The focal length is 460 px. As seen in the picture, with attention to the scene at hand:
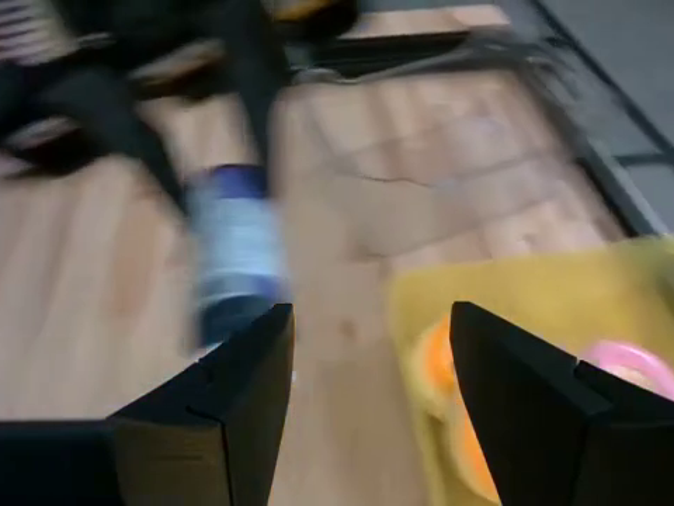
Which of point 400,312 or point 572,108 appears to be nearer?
point 400,312

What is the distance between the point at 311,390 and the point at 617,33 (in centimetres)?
278.0

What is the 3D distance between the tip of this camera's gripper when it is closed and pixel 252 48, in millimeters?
135

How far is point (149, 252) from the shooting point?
0.437 meters

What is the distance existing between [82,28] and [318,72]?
44.9 centimetres

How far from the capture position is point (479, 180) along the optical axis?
1.597 feet

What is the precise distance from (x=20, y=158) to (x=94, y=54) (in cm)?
7.3

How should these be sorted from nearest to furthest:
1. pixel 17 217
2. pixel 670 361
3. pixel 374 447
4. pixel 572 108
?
pixel 374 447 < pixel 670 361 < pixel 17 217 < pixel 572 108

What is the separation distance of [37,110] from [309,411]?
0.254 meters

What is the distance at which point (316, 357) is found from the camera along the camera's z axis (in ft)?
1.200

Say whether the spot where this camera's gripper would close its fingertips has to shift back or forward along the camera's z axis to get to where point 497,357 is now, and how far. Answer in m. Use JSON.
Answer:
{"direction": "back", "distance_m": 0.028}

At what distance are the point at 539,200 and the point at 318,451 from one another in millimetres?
329

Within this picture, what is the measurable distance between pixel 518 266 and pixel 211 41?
0.268 m

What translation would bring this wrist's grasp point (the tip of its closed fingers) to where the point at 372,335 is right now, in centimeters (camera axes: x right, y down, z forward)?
(1.8, 5.0, 26.8)

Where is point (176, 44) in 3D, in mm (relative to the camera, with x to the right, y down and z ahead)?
(-71, -93, 201)

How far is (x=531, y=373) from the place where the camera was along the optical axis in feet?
0.230

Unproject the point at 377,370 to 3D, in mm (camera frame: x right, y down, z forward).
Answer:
(31, 92, 359)

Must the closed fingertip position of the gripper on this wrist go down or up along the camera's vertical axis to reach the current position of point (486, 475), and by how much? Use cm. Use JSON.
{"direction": "down", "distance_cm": 11.7}

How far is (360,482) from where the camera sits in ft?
1.014

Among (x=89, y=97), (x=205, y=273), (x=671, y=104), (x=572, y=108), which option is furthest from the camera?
(x=671, y=104)

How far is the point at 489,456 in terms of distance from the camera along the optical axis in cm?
8.7

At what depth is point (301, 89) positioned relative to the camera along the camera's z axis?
603 millimetres

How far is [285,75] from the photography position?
0.688 ft

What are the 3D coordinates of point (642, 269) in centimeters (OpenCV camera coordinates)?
(25.0, 1.3, 36.9)

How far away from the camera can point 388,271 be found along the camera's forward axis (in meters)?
0.416

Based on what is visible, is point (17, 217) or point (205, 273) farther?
point (17, 217)

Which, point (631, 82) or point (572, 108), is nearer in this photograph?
point (572, 108)
